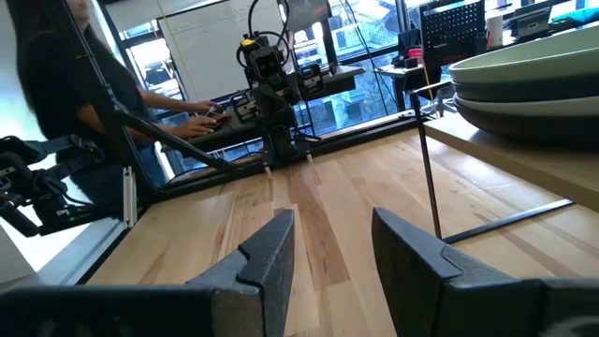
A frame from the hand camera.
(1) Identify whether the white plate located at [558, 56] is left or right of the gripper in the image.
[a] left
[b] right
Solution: [b] right
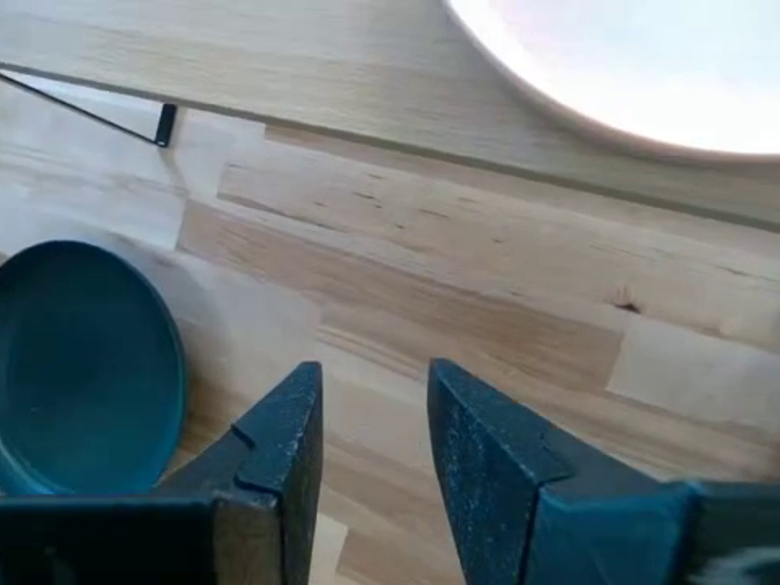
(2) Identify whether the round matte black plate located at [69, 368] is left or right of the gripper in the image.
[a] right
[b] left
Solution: [b] left
